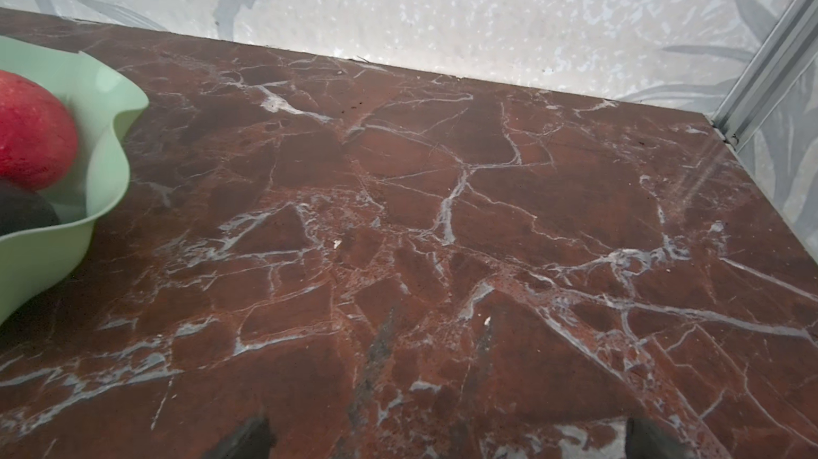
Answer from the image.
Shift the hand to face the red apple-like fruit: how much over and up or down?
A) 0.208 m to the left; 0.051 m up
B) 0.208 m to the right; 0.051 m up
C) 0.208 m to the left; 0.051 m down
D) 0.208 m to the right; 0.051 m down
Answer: A
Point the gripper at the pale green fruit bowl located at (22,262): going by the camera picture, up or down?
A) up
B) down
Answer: A
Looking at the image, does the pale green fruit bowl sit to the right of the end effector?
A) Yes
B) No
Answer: B
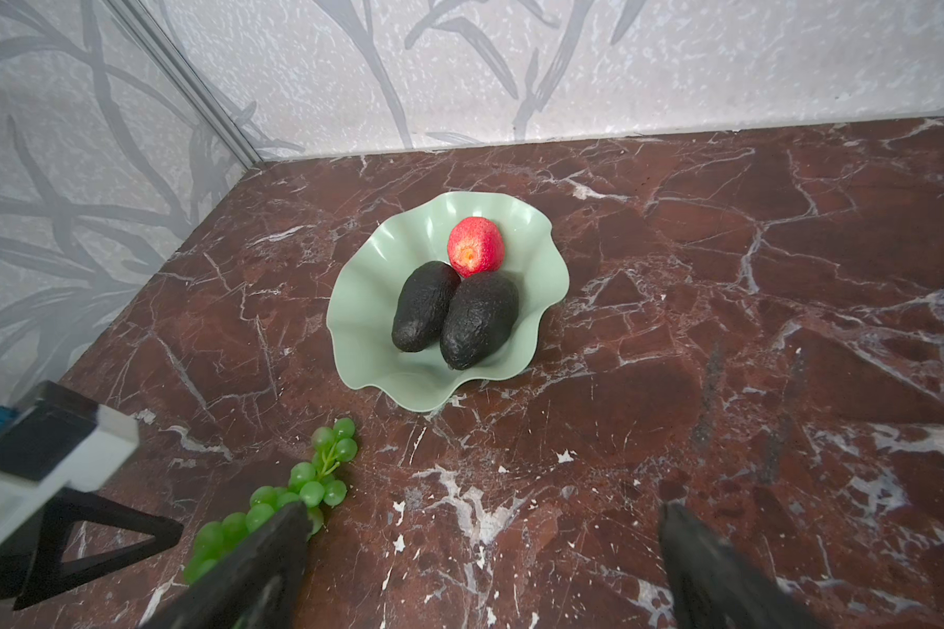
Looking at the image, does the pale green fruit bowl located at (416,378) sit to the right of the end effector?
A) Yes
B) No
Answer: B
